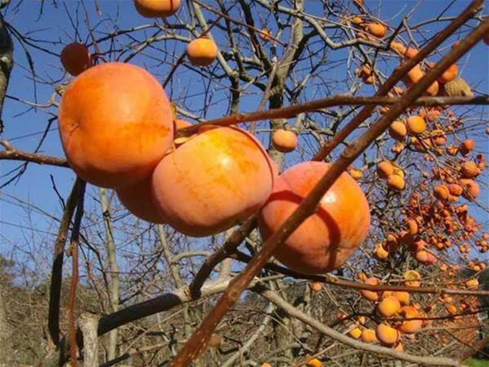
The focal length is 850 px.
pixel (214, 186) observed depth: 0.508 metres
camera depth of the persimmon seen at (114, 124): 0.496 metres
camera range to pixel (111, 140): 0.495 metres
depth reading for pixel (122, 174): 0.505 metres
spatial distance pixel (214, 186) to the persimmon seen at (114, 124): 0.069 metres
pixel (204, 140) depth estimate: 0.515 metres
